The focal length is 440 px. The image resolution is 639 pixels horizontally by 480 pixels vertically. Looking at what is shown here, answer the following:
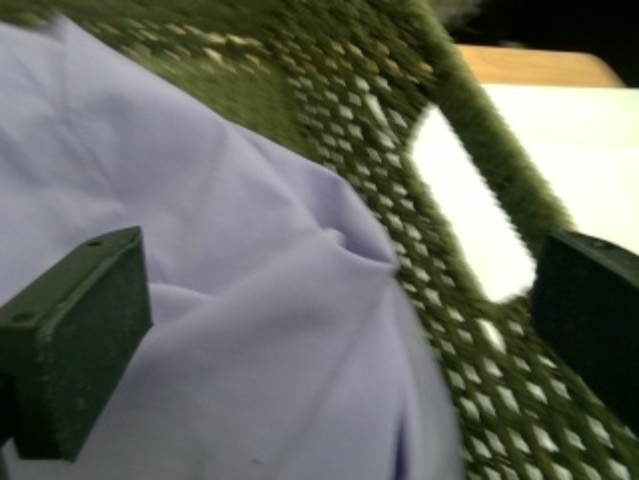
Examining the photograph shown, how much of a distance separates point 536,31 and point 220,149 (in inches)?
59.72

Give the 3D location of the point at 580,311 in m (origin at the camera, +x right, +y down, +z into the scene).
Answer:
(0.051, 0.014, 0.088)

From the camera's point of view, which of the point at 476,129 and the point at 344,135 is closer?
the point at 476,129

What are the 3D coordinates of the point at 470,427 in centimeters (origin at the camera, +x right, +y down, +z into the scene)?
(6.4, 7.9, 18.7)

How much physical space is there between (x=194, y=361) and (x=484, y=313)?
0.365 feet

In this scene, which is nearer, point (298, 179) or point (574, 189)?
point (298, 179)

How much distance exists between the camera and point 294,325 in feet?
0.397

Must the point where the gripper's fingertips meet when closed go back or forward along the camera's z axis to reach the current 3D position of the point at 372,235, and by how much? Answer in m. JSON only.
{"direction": "forward", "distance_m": 0.041}

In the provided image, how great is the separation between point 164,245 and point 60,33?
0.093 meters

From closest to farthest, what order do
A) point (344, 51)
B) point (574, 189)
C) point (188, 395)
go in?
point (188, 395) < point (344, 51) < point (574, 189)

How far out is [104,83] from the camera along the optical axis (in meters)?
0.158

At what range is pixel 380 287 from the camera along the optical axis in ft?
0.418

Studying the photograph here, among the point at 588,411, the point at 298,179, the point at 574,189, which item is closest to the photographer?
the point at 588,411

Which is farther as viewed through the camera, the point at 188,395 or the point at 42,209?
the point at 42,209

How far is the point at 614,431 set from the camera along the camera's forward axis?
13.6 centimetres

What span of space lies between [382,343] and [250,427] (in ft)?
0.153

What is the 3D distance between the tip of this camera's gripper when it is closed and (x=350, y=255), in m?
0.015

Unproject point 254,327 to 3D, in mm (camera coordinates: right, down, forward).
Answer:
(-18, 24, 119)

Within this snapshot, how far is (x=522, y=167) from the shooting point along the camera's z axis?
0.146 meters

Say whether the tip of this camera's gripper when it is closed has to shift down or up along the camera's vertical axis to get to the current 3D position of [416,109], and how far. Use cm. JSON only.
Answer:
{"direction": "up", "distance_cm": 5.8}

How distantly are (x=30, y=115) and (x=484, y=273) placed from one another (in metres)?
0.256

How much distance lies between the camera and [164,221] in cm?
15.3

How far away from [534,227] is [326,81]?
0.498 ft

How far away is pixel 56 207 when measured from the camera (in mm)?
149

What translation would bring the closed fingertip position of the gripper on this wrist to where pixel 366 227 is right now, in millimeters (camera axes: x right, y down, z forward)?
(13, -7, 44)

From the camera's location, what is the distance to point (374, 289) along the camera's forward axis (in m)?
0.126

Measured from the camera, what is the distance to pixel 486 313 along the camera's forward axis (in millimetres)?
169
